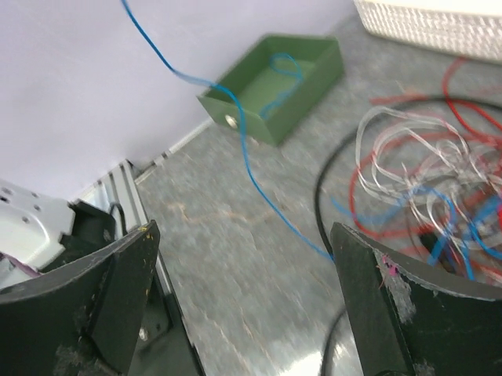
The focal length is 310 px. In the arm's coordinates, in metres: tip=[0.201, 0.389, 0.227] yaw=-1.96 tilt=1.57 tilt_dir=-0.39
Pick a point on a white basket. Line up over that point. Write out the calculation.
White basket: at (459, 33)
Going straight down, the gripper lands at: (336, 338)
Offset right in the picture ~ 0.239 m
Offset up in the picture ~ 0.332 m
Picture right, in the arm's axes = (cos(yaw), sin(yaw)) = (cos(-1.96), sin(-1.96)) = (-0.379, -0.925)
Picture up, in the arm's axes = (-sin(yaw), cos(yaw)) = (0.925, -0.379)
Move = offset right * picture right + offset up * picture up = 0.239 * (-0.379, -0.925) + 0.332 * (0.925, -0.379) = (0.217, -0.347) m
New position = tip + move = (0.201, 0.389) + (0.217, -0.347) = (0.418, 0.042) m
Length of the move = sqrt(0.217**2 + (-0.347)**2) = 0.409 m
Lined up to begin with (within 0.02 m)? 0.409 >= 0.02, so no
